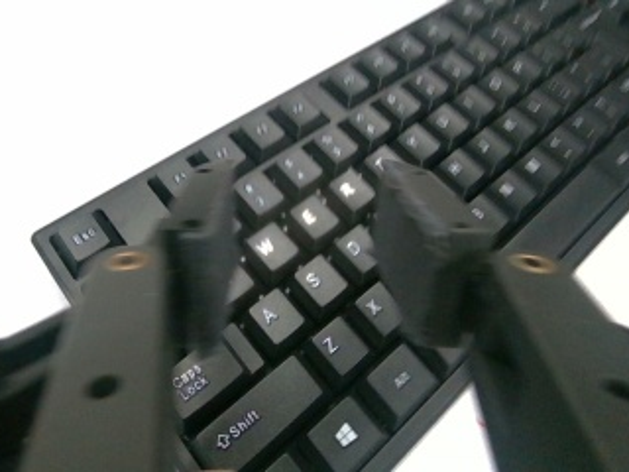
Range to the surface at (553, 59)?
Estimated at 8.3 in.
Can you estimate how far the surface at (490, 38) is from the surface at (553, 59)?
Close to 1.2 in.
From the surface at (580, 205), how far is the surface at (124, 111)?
About 7.6 in, straight-line.
I want to know how far the surface at (396, 122) is from the surface at (384, 81).
About 0.9 in.
Can you tell how far the surface at (384, 81) is from the camera?
Close to 7.4 in.
